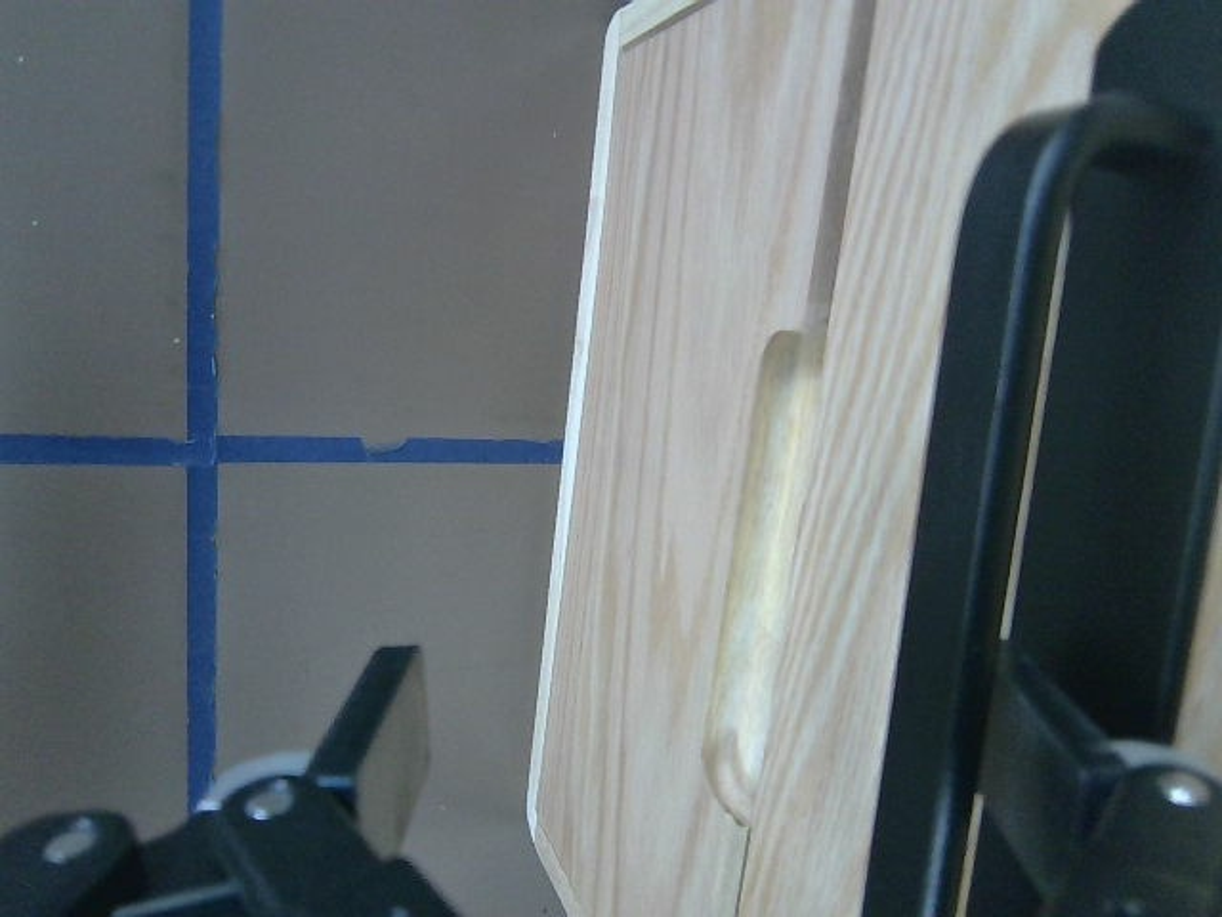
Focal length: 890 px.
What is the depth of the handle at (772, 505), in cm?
22.9
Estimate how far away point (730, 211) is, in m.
0.241
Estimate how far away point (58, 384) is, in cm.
29.0
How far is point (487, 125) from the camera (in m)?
0.323
